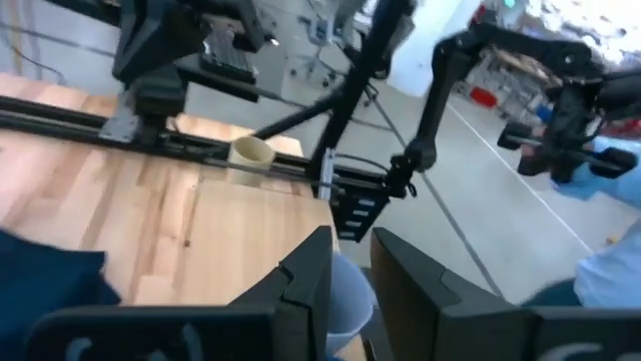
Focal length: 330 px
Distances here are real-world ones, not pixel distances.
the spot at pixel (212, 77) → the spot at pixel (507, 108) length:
588.0 centimeters
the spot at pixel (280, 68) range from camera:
116.7 centimeters
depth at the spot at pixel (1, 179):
50.4 centimeters
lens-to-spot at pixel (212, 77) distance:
93.7 centimeters
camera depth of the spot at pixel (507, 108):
555.8 centimeters
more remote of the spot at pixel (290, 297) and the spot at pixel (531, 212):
the spot at pixel (531, 212)
